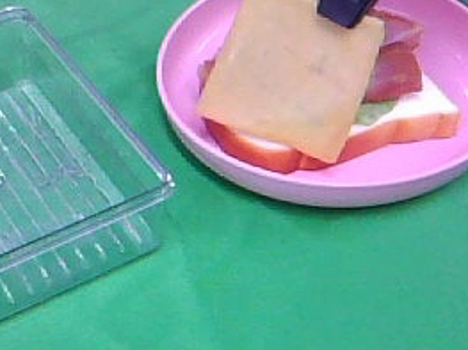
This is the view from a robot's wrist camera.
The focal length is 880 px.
Prompt: To grasp the thin yellow cheese square, what opening width is needed? No need to be exact.
Response: 8 cm

Prompt: what depth is the thin yellow cheese square at
No need to be exact.
Response: 50 cm

Prompt: Camera distance of the round pink plate? No need to be exact.
Response: 55 cm

Prompt: What distance is there between the thin yellow cheese square @ (289, 77) and the round pink plate @ (463, 54)? No need to be exact.
Response: 13 cm

